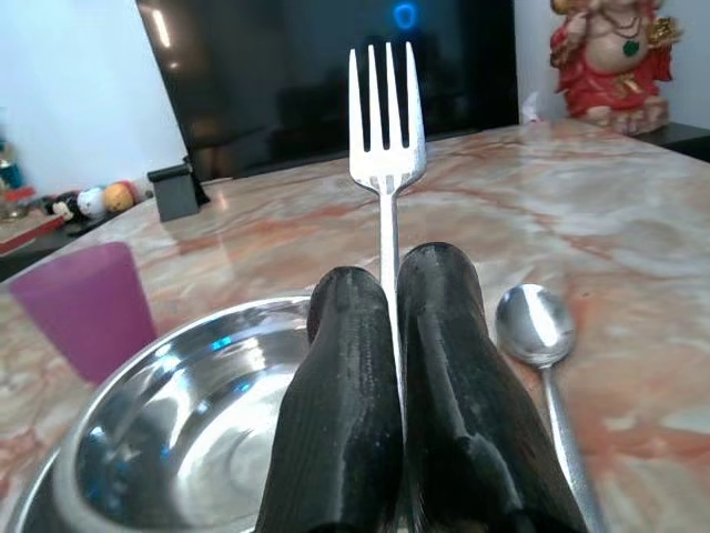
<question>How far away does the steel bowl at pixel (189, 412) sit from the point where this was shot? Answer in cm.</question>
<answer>22.9 centimetres.</answer>
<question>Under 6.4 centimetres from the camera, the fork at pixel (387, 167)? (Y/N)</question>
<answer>N.</answer>
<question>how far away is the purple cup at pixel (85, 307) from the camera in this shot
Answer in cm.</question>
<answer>28.1 centimetres.</answer>
